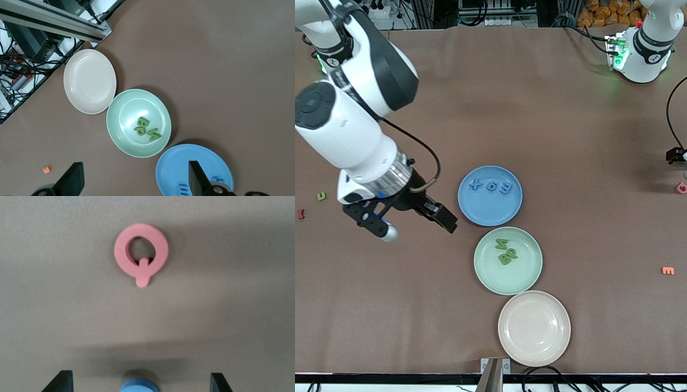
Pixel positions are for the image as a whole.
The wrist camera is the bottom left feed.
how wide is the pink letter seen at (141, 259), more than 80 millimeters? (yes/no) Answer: No
